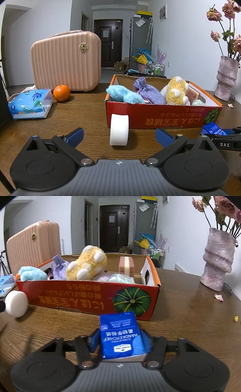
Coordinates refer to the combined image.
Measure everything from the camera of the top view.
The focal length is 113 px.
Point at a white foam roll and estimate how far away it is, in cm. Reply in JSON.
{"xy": [119, 129], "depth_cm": 18.3}
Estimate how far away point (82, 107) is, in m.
0.340
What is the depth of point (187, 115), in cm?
23.4
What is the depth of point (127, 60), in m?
4.257
